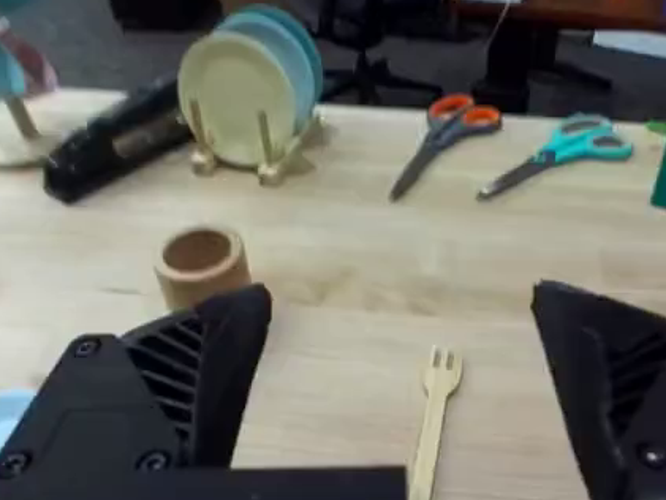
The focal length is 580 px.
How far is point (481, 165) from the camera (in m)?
0.572
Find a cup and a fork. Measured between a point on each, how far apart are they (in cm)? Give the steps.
Cup: at (220, 271), depth ≈ 36.5 cm
Fork: at (442, 380), depth ≈ 37.0 cm
Gap in the image plane ≈ 15.7 cm
Depth gap = 37.0 - 36.5 = 0.5 cm
Distance = √(gap in the image plane² + depth gap²) = √(15.7² + 0.5²) = 15.7 cm
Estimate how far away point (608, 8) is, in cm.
125.3
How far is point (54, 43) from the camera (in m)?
2.926
